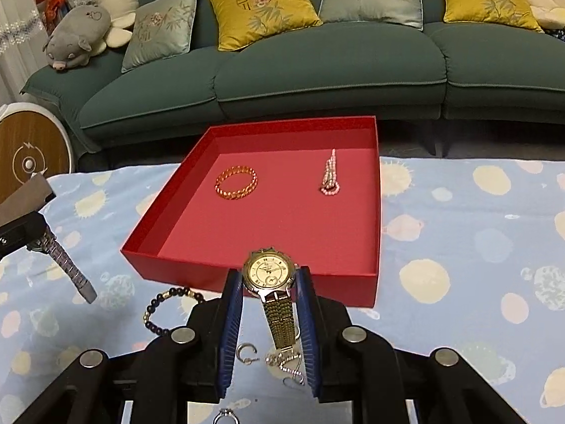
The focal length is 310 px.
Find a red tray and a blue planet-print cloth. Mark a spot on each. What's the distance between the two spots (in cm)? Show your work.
Red tray: at (193, 234), depth ≈ 35.0 cm
Blue planet-print cloth: at (521, 250), depth ≈ 22.1 cm
Gap across the image ≈ 33.4 cm
Depth gap = 35.0 - 22.1 = 12.9 cm
Straight-line distance = √(gap across the image² + depth gap²) = √(33.4² + 12.9²) = 35.8 cm
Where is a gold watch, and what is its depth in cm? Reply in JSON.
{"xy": [268, 272], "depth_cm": 12.6}
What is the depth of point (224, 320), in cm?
8.5
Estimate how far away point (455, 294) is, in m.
0.217
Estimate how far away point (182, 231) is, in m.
0.357
